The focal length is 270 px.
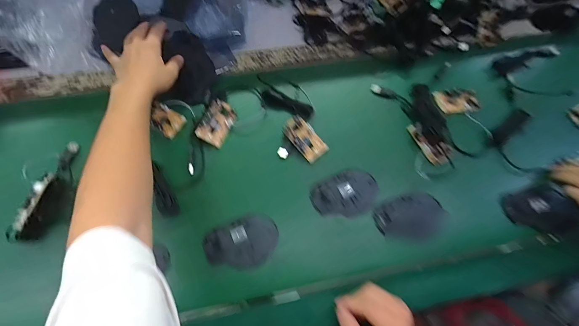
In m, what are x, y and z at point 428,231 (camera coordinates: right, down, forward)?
(0.223, 0.110, 0.435)

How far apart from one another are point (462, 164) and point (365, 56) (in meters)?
0.27

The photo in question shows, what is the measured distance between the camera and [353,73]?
0.57 m

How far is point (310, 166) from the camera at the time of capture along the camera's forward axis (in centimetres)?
46.9

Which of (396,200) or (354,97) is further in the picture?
(354,97)

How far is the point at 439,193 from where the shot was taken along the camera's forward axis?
0.46 meters

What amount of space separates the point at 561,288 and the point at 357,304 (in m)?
0.51

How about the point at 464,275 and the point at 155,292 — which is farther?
the point at 464,275

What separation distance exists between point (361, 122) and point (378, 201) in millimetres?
214

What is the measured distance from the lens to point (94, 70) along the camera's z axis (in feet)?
1.73

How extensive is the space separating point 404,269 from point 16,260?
24.24 inches

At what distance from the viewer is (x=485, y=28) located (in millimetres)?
631

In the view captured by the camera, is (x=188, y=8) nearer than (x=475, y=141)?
No

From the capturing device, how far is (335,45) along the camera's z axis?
589 millimetres

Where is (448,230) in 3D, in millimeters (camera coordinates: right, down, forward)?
(259, 109, 441)

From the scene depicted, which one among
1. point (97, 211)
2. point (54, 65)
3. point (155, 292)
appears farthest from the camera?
point (54, 65)

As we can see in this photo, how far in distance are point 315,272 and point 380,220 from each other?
137 mm

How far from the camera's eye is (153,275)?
23.7 centimetres

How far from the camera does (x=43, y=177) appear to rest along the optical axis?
1.347 ft

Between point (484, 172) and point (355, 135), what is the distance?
25.2 cm

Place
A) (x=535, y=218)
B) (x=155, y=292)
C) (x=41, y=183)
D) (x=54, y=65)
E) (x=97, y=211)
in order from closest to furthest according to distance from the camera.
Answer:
(x=155, y=292) → (x=97, y=211) → (x=41, y=183) → (x=535, y=218) → (x=54, y=65)

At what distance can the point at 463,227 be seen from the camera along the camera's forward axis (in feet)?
1.46

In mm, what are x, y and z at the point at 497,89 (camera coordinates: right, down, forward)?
(447, -157, 580)
